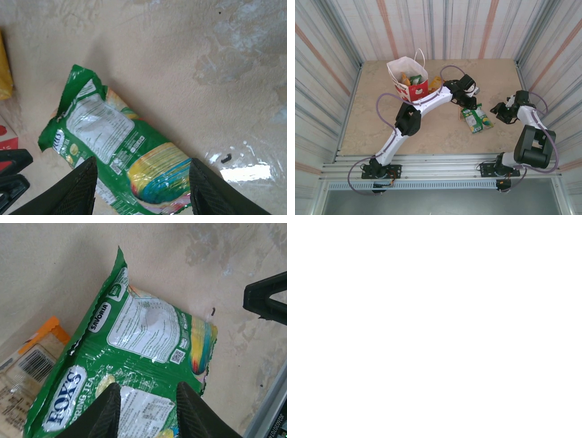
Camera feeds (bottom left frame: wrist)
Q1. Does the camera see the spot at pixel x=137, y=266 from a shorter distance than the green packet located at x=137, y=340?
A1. no

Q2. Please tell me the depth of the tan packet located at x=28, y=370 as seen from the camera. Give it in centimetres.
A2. 13.1

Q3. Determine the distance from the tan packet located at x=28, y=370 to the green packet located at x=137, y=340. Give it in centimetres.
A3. 7.6

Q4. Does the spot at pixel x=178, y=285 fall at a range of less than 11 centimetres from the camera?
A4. no

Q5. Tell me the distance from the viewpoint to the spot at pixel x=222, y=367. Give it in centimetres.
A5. 24.2

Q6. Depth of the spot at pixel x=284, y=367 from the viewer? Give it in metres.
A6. 0.315

